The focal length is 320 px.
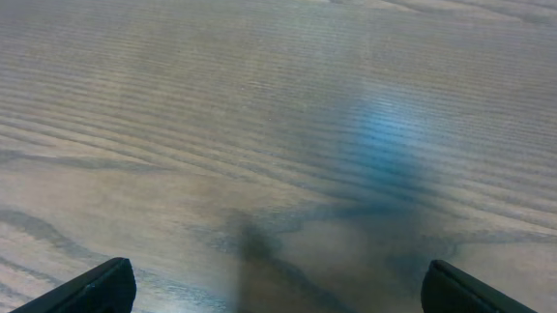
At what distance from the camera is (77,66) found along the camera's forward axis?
0.836 feet

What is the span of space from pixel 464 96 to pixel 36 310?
0.843 ft

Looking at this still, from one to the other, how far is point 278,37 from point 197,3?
0.087 m

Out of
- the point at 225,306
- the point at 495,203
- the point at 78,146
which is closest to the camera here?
the point at 225,306

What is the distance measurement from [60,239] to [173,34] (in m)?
0.179

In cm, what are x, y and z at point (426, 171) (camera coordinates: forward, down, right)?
(20.1, 1.0, 9.5)

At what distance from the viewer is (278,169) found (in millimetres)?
205

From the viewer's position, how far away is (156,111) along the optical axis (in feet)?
0.755

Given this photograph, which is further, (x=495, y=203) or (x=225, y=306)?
(x=495, y=203)

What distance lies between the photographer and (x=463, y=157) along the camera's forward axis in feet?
0.669

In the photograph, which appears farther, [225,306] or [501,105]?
[501,105]

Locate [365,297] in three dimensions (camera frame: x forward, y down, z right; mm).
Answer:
(168, 76, 47)

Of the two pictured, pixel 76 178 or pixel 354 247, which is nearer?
pixel 354 247

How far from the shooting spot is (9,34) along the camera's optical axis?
0.277m

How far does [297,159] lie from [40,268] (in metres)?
0.169

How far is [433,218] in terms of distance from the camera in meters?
0.186

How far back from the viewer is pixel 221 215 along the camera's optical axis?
0.192 meters

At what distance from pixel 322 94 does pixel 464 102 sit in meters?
0.101

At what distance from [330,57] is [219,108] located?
9.5cm

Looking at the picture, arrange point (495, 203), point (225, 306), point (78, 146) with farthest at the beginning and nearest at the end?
1. point (78, 146)
2. point (495, 203)
3. point (225, 306)

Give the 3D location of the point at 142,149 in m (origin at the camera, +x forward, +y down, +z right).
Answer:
(0.216, -0.005, -0.094)

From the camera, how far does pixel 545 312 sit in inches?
6.37

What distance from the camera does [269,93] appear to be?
0.234 m
